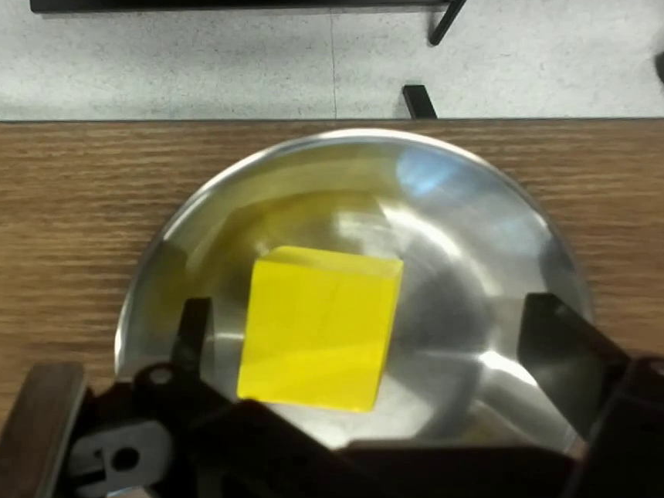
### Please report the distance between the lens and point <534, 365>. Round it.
about 6 inches

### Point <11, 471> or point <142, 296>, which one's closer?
point <11, 471>

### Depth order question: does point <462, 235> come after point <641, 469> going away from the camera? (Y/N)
Y

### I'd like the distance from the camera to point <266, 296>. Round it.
about 6 inches

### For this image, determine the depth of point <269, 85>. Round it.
about 34 inches

